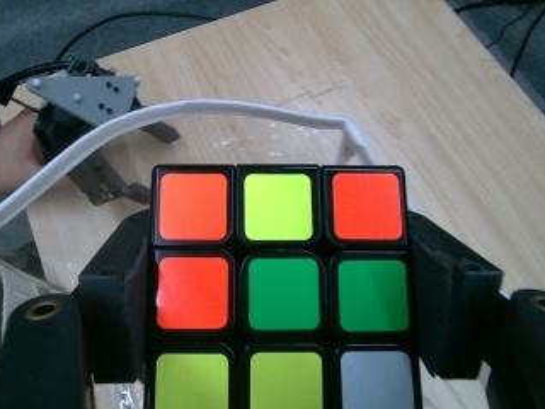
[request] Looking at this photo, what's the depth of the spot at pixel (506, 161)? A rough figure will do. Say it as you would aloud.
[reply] four hundred fifty-five millimetres
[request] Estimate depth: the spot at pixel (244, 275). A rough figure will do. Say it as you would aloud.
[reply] seventy-eight millimetres
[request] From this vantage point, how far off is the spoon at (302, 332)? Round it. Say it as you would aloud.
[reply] no spoon visible
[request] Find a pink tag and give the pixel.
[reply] no pink tag in this image
